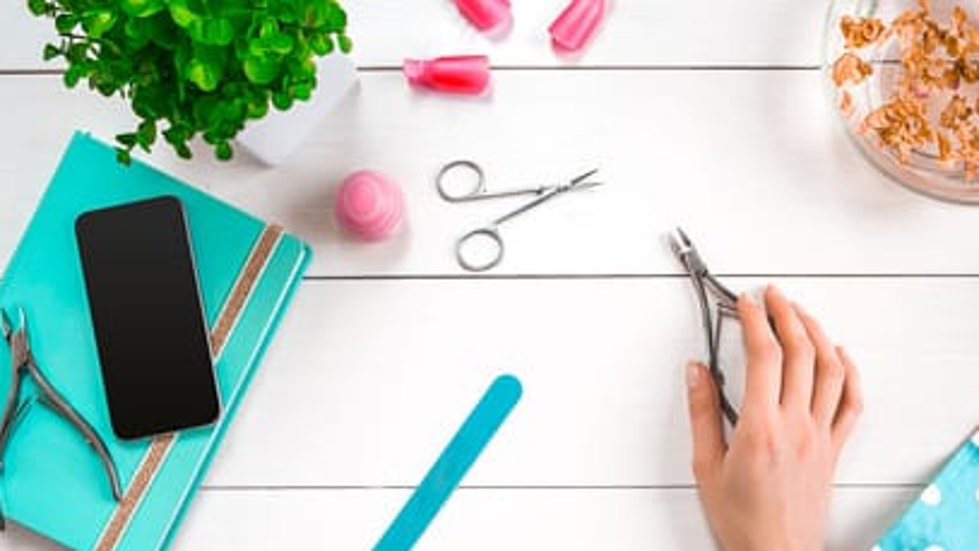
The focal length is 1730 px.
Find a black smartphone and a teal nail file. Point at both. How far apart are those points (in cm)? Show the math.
Black smartphone: at (147, 316), depth ~ 102.7 cm
Teal nail file: at (429, 499), depth ~ 104.2 cm
Difference across the image ~ 19.8 cm
Depth difference = 104.2 - 102.7 = 1.5 cm
Straight-line distance = sqrt(difference across the image**2 + depth difference**2) = sqrt(19.8**2 + 1.5**2) = 19.9 cm
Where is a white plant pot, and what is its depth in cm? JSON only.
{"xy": [301, 114], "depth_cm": 103.2}
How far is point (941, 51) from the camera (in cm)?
102.1
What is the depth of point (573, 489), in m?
1.05
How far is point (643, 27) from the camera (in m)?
1.05
